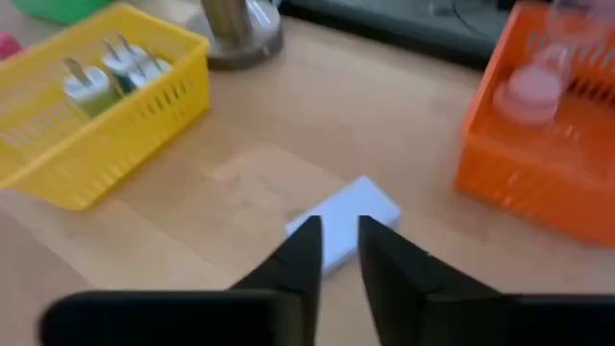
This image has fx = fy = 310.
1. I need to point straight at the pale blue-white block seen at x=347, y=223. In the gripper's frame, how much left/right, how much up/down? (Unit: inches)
Right 0.5 in, then down 1.5 in
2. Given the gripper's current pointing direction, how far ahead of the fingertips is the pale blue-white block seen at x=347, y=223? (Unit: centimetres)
6.9 cm
